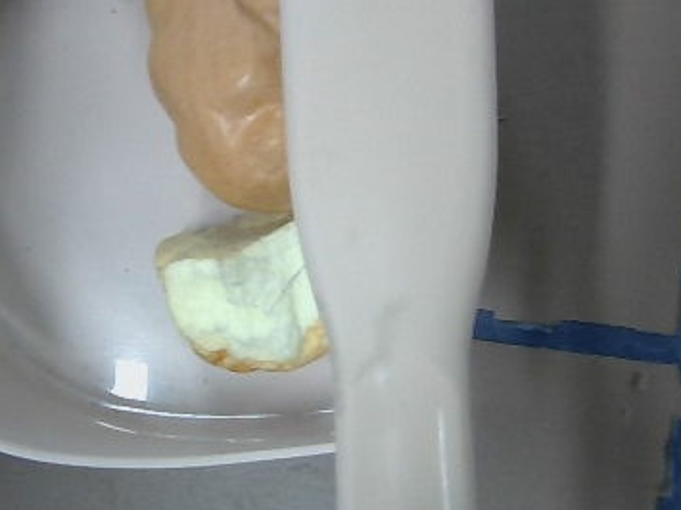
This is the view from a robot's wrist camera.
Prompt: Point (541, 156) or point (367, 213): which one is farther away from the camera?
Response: point (541, 156)

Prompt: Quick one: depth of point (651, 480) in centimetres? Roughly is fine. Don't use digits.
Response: twenty-eight centimetres

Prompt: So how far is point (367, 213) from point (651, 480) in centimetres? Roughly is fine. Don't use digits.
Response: eighteen centimetres

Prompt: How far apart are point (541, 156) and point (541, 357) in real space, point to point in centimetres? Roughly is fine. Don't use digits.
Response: seven centimetres

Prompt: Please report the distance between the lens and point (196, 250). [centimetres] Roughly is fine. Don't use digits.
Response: twenty-seven centimetres

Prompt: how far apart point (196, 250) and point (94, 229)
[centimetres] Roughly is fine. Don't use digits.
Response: five centimetres

